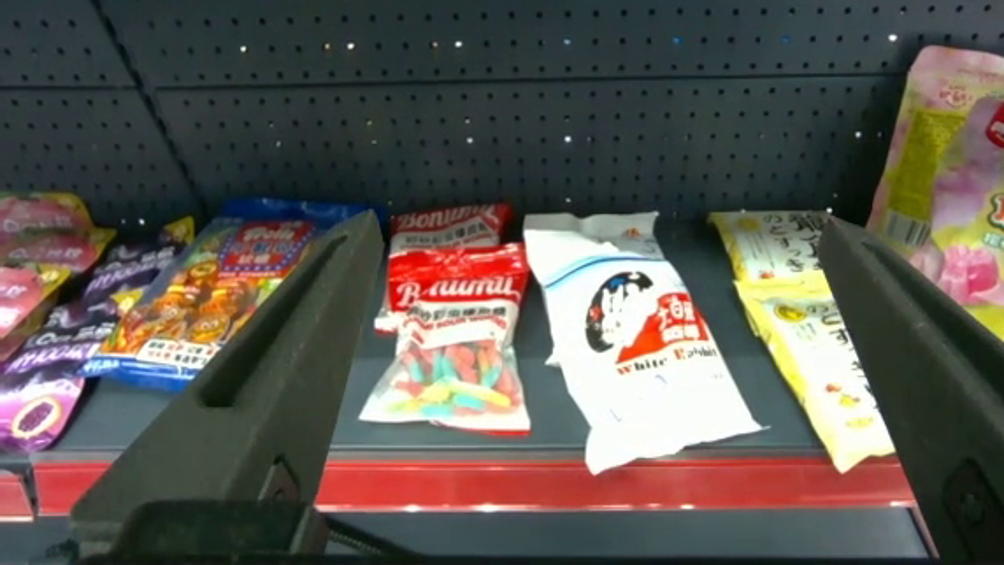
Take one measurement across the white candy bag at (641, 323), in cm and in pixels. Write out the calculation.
True size ≈ 12.1 cm
Endpoints: (553, 352), (693, 306)
Size in the image = √((693 − 553)² + (352 − 306)²) = 147 px
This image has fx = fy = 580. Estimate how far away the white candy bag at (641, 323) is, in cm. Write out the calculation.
Distance = focal length × true size / size in the image = 580 × 12.1 / 147 = 47.7 cm
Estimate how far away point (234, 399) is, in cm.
8.3
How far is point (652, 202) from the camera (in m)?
0.645
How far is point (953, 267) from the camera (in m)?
0.502
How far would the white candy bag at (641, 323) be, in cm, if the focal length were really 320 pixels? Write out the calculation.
Distance = focal length × true size / size in the image = 320 × 12.1 / 147 = 26.3 cm
